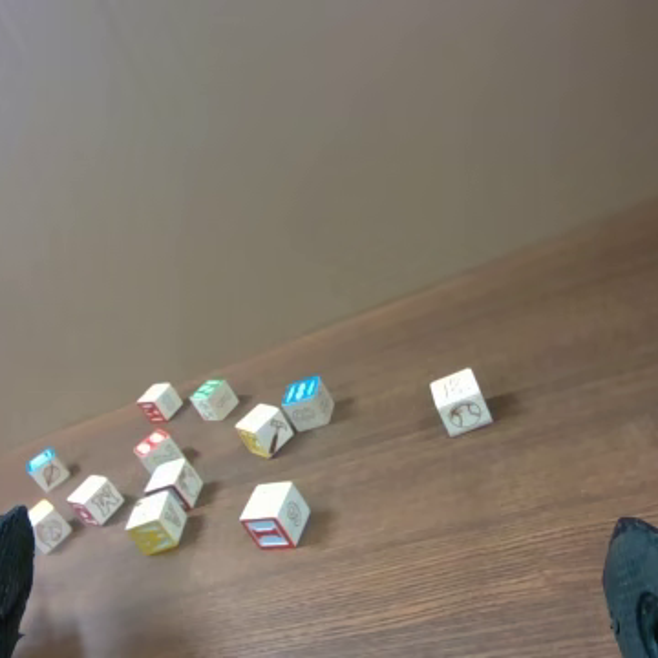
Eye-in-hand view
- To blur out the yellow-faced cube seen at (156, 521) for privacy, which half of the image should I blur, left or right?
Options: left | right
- left
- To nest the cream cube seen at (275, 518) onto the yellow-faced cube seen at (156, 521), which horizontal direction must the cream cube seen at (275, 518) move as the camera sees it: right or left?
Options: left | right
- left
